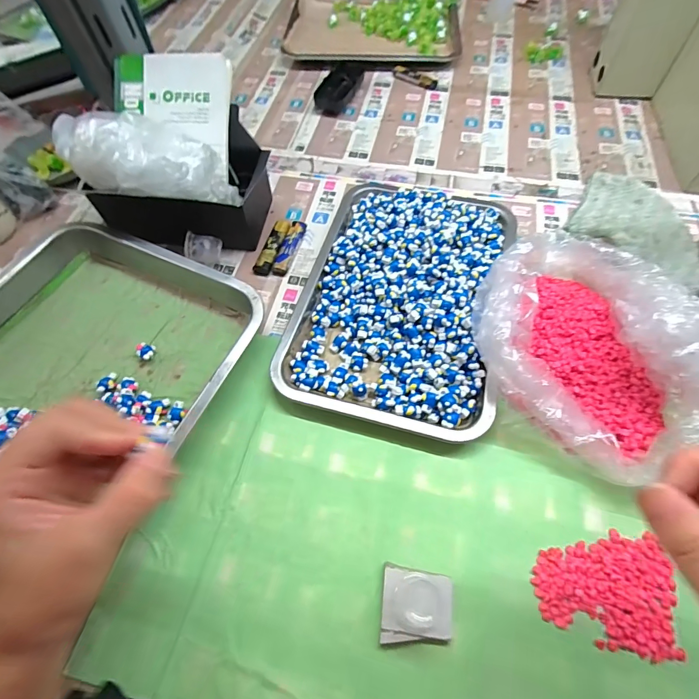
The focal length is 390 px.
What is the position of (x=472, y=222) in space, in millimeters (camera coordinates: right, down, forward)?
(141, -145, 449)

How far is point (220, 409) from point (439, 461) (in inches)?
8.33

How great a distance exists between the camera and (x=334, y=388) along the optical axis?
36.9cm

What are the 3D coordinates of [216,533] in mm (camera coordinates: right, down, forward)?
(-110, 152, 322)

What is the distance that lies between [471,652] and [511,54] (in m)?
0.862

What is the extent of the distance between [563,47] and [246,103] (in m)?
0.561

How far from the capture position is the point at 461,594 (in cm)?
29.3

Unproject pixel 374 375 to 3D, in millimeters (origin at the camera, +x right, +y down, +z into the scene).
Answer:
(25, 26, 387)

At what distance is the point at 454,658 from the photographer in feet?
0.899

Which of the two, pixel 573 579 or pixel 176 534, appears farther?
pixel 176 534

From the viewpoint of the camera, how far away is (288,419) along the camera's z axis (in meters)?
0.367

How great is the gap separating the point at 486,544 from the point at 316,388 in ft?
0.627

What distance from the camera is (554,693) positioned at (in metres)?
0.262

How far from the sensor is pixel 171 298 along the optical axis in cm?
44.2

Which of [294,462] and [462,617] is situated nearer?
[462,617]

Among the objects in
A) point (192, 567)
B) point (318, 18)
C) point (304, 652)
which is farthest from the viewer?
point (318, 18)

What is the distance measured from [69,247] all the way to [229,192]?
0.650 ft

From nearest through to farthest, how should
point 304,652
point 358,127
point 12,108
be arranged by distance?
point 304,652 < point 12,108 < point 358,127

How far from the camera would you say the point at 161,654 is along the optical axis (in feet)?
0.926

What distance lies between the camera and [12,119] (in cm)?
47.4

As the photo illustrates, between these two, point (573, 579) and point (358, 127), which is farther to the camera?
point (358, 127)

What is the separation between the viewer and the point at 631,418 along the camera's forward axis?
34.0 centimetres

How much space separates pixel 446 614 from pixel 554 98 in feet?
2.382
